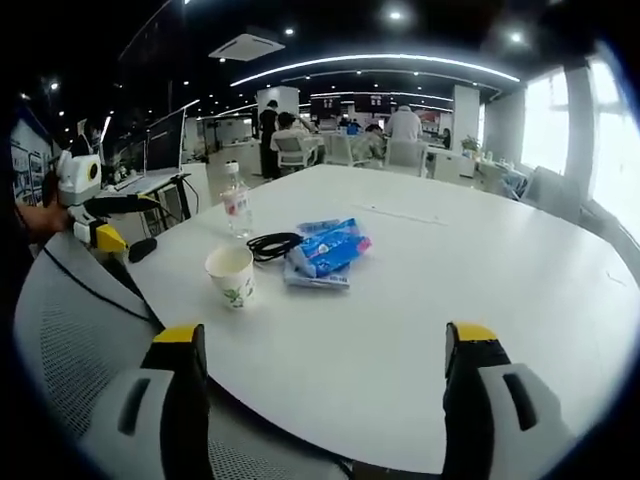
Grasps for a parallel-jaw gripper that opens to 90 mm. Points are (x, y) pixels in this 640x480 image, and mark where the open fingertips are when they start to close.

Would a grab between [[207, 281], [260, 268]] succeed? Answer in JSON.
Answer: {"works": true}

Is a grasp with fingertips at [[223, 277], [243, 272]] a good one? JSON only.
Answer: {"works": false, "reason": "misses"}

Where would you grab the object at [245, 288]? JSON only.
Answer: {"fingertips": [[205, 284], [261, 266]]}

